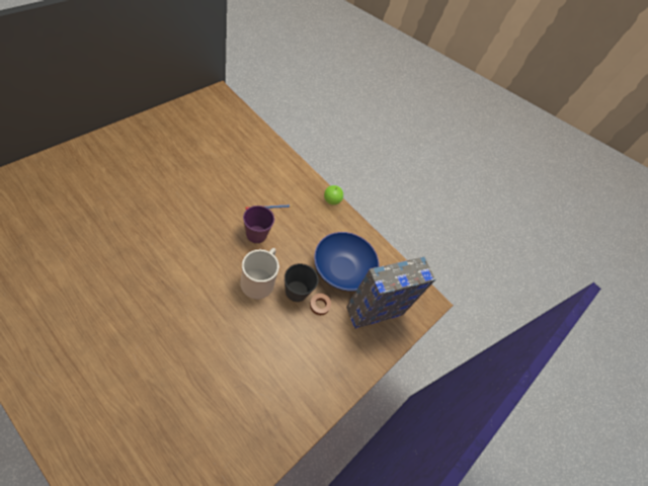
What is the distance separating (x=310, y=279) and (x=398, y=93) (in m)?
2.011

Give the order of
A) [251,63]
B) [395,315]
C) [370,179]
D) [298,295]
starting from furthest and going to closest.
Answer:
[251,63] > [370,179] > [395,315] > [298,295]

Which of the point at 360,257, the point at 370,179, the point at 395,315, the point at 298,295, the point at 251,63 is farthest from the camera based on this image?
the point at 251,63

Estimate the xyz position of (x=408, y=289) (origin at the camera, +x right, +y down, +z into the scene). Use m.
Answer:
(0.197, 0.108, 1.021)

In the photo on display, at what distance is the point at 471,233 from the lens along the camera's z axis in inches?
90.96

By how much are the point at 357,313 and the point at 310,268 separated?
0.169 metres

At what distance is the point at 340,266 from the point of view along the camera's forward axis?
125.3 centimetres

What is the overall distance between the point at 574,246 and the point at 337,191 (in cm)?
173.6

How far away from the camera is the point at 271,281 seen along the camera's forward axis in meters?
1.098

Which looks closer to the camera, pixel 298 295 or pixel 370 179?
pixel 298 295

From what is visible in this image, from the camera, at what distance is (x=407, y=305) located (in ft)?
3.742

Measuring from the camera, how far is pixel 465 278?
7.047 ft

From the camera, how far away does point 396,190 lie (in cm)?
235.9

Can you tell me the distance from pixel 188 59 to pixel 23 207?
651 mm

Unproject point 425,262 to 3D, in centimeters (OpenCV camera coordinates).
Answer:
(24.5, 4.8, 105.2)

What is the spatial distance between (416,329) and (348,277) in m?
0.234

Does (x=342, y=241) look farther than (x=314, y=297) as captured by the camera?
Yes

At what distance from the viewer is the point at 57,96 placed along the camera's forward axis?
1.167 m

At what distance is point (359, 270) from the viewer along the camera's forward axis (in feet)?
4.124

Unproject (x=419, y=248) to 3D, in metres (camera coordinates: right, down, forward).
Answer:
(0.479, 0.028, 2.188)

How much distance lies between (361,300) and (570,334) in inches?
59.99

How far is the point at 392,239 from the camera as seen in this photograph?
218.3cm

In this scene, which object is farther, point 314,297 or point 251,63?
point 251,63
